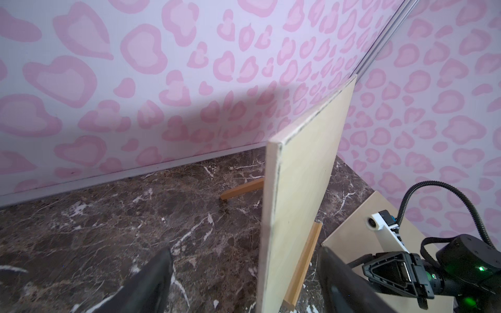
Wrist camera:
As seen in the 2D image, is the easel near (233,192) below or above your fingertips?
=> In the 2D image, the easel near (233,192) is above the fingertips.
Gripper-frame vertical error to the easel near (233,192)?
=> It's 0.161 meters down.
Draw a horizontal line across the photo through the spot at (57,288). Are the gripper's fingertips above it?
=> Yes.
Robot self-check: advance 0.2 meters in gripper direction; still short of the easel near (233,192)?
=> Yes
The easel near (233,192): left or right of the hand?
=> That's left.
